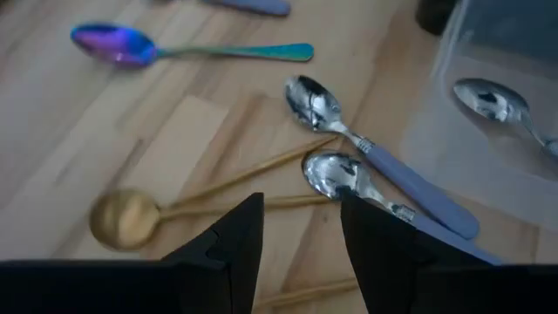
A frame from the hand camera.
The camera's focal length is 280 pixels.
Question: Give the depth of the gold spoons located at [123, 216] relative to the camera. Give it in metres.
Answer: 0.179 metres

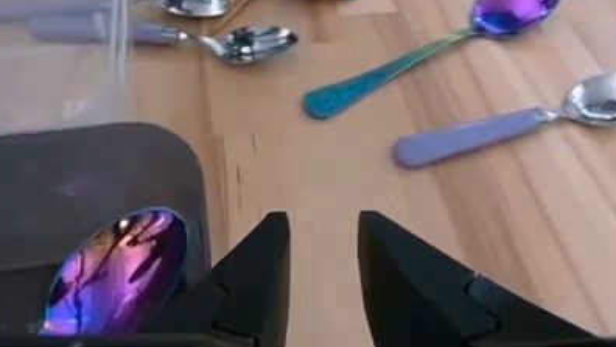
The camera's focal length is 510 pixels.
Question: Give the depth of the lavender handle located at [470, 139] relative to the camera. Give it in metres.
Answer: 0.277 metres

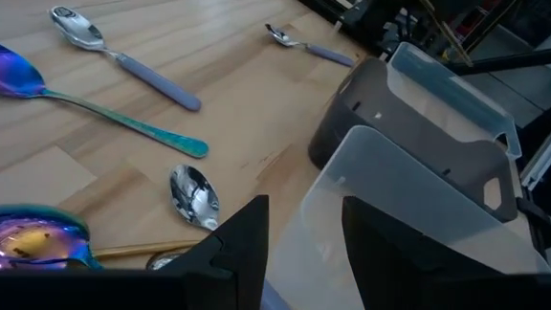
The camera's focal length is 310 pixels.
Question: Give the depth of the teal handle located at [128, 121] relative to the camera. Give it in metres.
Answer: 0.270 metres

